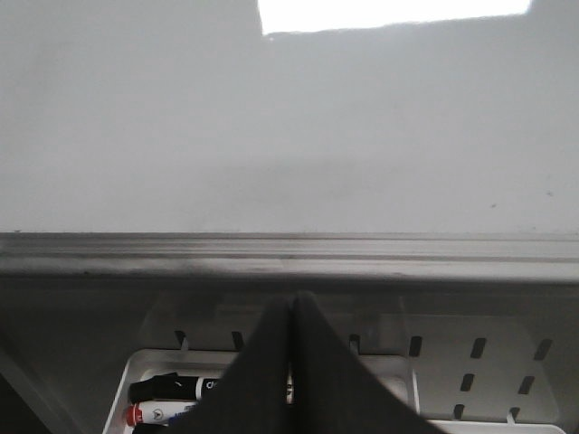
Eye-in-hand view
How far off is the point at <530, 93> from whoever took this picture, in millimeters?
191 millimeters
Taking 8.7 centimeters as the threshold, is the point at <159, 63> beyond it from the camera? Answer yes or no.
yes
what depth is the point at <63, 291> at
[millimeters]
222 millimeters
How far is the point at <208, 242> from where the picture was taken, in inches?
7.8 inches
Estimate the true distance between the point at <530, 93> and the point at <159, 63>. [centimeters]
16.6 centimeters
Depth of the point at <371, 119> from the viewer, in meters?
0.197 meters
